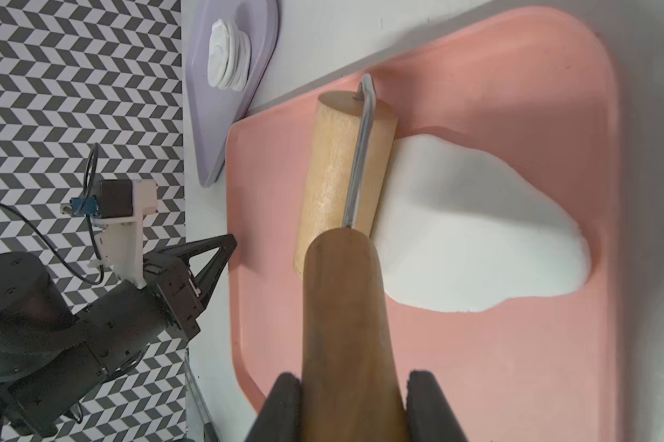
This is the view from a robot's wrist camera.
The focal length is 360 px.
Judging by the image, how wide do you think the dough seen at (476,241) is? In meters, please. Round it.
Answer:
0.06 meters
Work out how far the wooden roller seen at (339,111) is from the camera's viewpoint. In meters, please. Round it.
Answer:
0.17 meters
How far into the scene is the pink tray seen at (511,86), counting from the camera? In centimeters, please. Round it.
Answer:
14 centimeters
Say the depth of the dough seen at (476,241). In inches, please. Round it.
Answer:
6 inches
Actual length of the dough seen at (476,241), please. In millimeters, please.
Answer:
95 millimeters
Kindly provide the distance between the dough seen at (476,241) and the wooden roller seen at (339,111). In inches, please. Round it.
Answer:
3 inches
